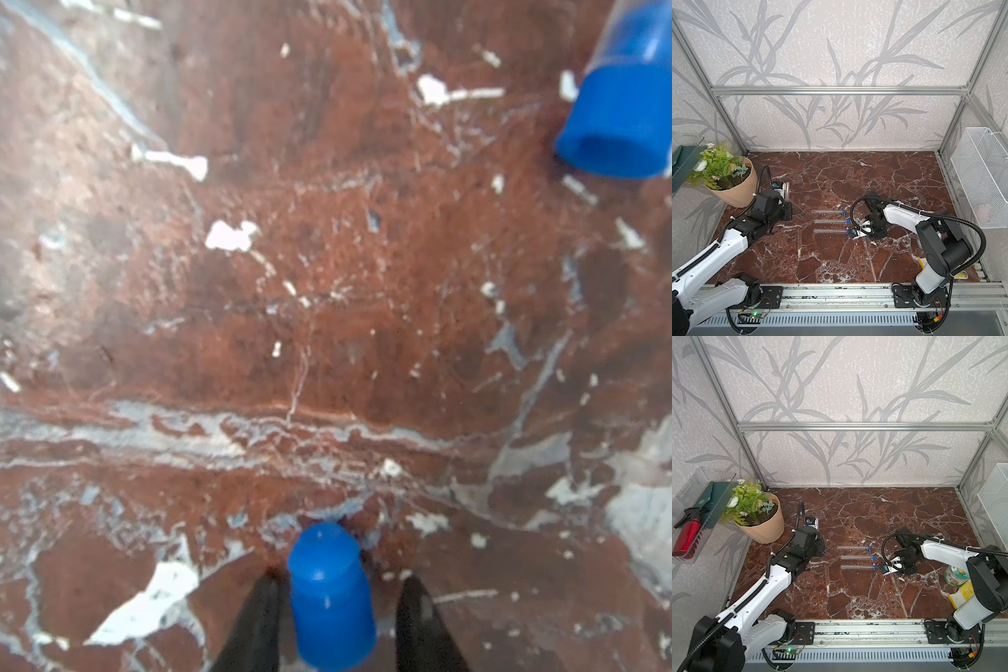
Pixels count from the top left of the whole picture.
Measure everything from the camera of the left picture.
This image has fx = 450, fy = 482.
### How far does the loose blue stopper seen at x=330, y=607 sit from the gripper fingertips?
9 mm.

